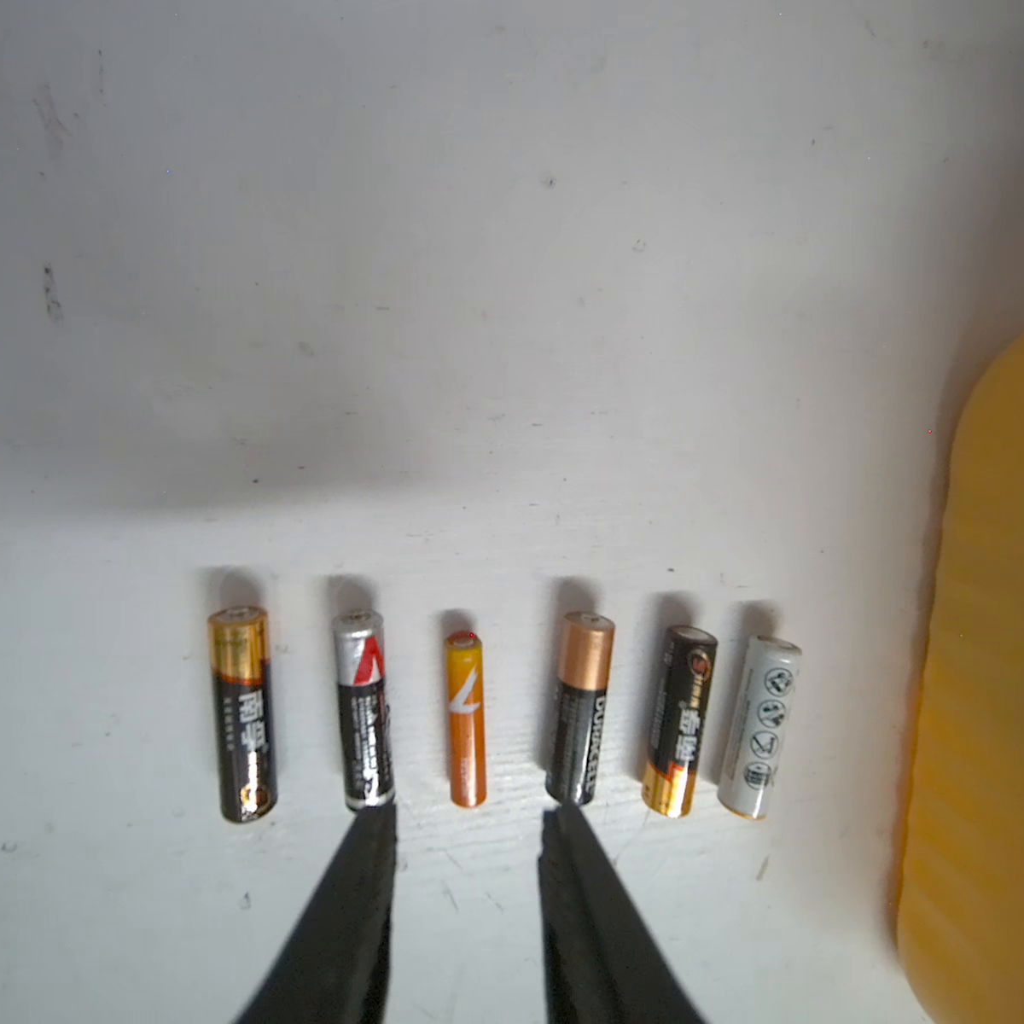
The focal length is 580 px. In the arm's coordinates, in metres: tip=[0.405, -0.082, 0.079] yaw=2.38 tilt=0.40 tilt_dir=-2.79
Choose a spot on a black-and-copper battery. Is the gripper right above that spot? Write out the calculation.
Black-and-copper battery: at (239, 642)
Where the gripper would land: (431, 668)
Offset right in the image: about -0.047 m
Offset up in the image: about 0.015 m
Image right, in the arm's axes = (cos(yaw), sin(yaw)) = (cos(2.38), sin(2.38)) = (-0.724, 0.690)
Image up, in the arm's axes = (-sin(yaw), cos(yaw)) = (-0.690, -0.724)
Move = offset right * image right + offset up * image up = -0.047 * (-0.724, 0.690) + 0.015 * (-0.690, -0.724) = (0.024, -0.043) m
Goal = tip + move = (0.405, -0.082) + (0.024, -0.043) = (0.429, -0.125) m
Length of the move = sqrt(0.024^2 + (-0.043)^2) = 0.049 m
Lined up (within 0.02 m)? 0.049 >= 0.02, so no
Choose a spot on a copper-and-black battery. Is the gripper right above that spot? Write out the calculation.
Copper-and-black battery: at (586, 631)
Where the gripper would land: (431, 668)
Offset right in the image: about 0.040 m
Offset up in the image: about 0.012 m
Image right, in the arm's axes = (cos(yaw), sin(yaw)) = (cos(2.38), sin(2.38)) = (-0.724, 0.690)
Image up, in the arm's axes = (-sin(yaw), cos(yaw)) = (-0.690, -0.724)
Move = offset right * image right + offset up * image up = 0.040 * (-0.724, 0.690) + 0.012 * (-0.690, -0.724) = (-0.037, 0.019) m
Goal = tip + move = (0.405, -0.082) + (-0.037, 0.019) = (0.368, -0.063) m
Length of the move = sqrt((-0.037)^2 + 0.019^2) = 0.042 m
Lined up (within 0.02 m)? 0.042 >= 0.02, so no
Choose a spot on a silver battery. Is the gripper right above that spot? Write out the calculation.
Silver battery: at (763, 706)
Where the gripper would land: (431, 668)
Offset right in the image: about 0.092 m
Offset up in the image: about -0.011 m
Image right, in the arm's axes = (cos(yaw), sin(yaw)) = (cos(2.38), sin(2.38)) = (-0.724, 0.690)
Image up, in the arm's axes = (-sin(yaw), cos(yaw)) = (-0.690, -0.724)
Move = offset right * image right + offset up * image up = 0.092 * (-0.724, 0.690) + (-0.011) * (-0.690, -0.724) = (-0.059, 0.071) m
Goal = tip + move = (0.405, -0.082) + (-0.059, 0.071) = (0.346, -0.011) m
Length of the move = sqrt((-0.059)^2 + 0.071^2) = 0.092 m
Lined up (within 0.02 m)? 0.092 >= 0.02, so no
